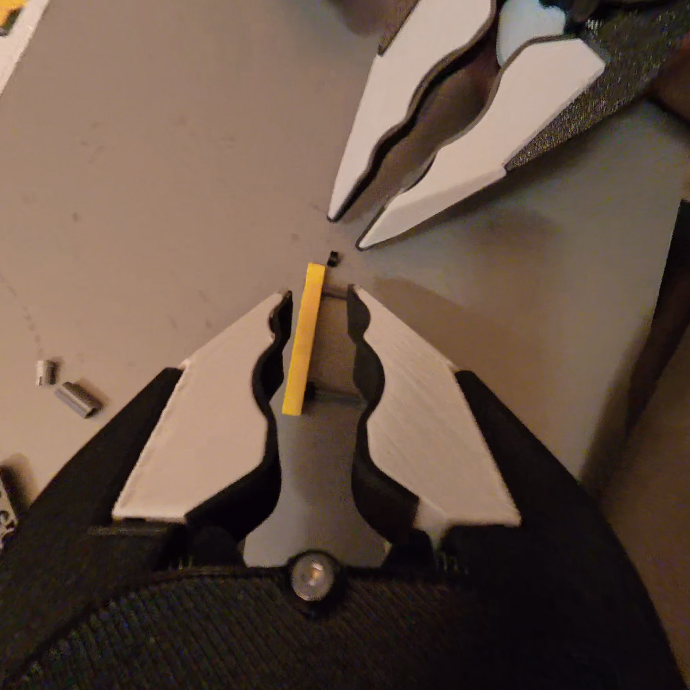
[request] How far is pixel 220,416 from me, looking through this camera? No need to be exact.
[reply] 8 centimeters
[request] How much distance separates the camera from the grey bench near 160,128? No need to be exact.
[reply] 19 centimeters
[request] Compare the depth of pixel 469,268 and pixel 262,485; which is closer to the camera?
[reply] Pixel 262,485
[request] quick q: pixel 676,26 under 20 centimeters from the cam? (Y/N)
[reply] Y
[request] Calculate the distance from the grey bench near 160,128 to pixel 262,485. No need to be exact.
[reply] 20 centimeters
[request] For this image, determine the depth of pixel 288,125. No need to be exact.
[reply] 20 centimeters
